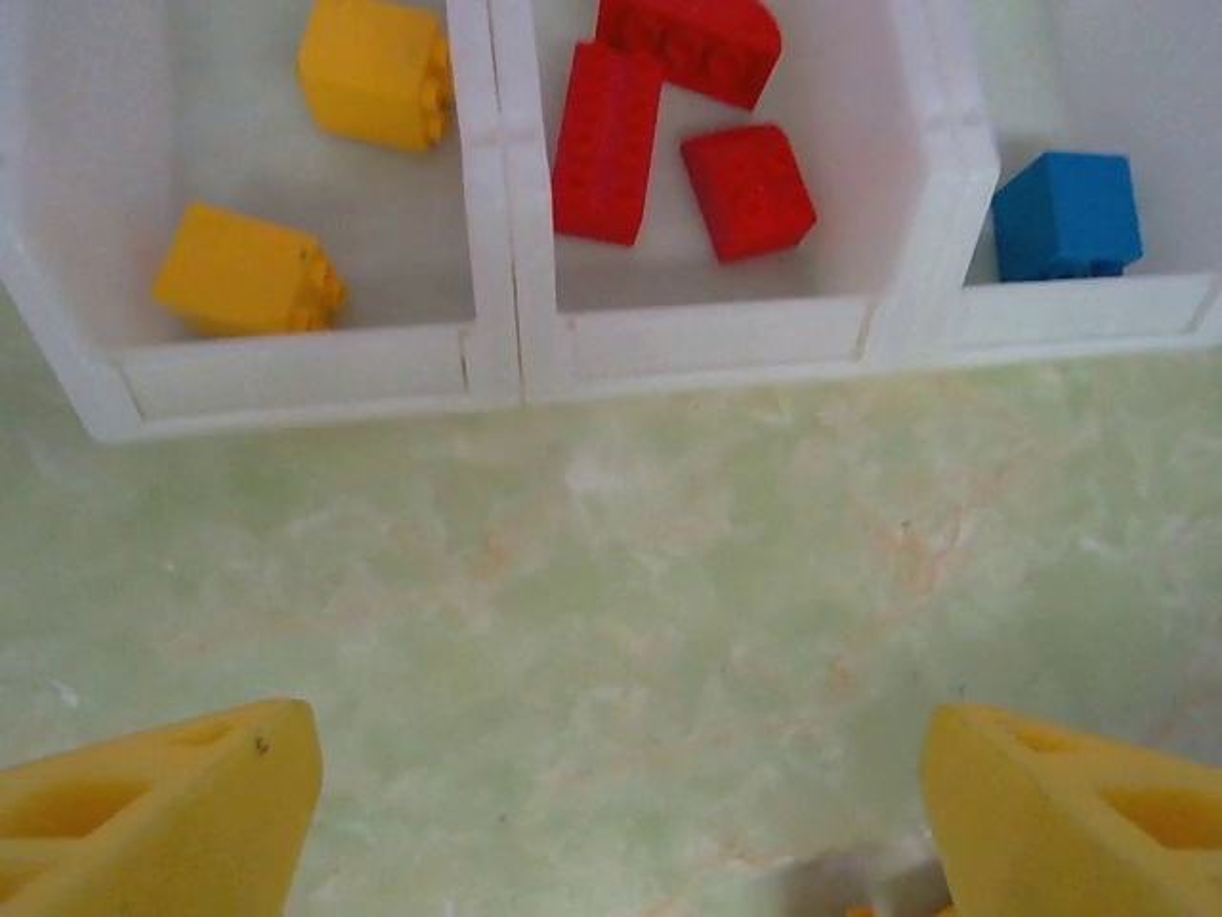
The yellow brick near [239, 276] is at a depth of 0.217 m.
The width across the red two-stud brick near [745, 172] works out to 0.034 m.
